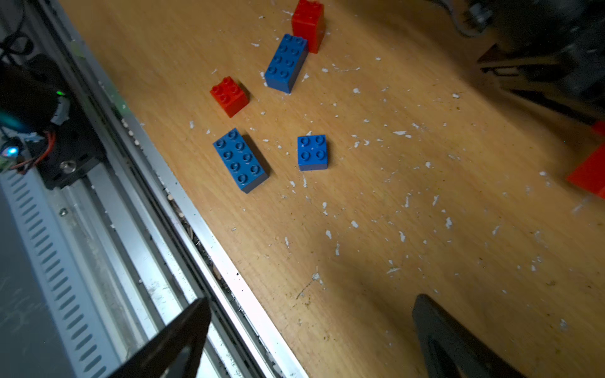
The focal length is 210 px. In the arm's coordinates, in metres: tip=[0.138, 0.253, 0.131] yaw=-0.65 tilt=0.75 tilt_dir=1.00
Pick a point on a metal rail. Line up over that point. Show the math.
Metal rail: pixel (210, 249)
Going straight down, the gripper lands at: (316, 278)
Gap right in the picture ≈ -0.119 m
Gap up in the picture ≈ 0.025 m
Picture right, in the arm's axes = (cos(yaw), sin(yaw)) = (cos(-0.65), sin(-0.65)) = (0.796, -0.605)
Picture up, in the arm's axes = (-sin(yaw), cos(yaw)) = (0.605, 0.796)
Move = gap right · picture right + gap up · picture up = -0.119 · (0.796, -0.605) + 0.025 · (0.605, 0.796) = (-0.080, 0.092) m
Goal = tip + move = (0.138, 0.253) + (-0.080, 0.092) = (0.058, 0.345) m
Distance to move = √((-0.080)² + 0.092²) = 0.122 m
Lined up before moving (within 0.02 m)? 0.122 ≥ 0.02, so no
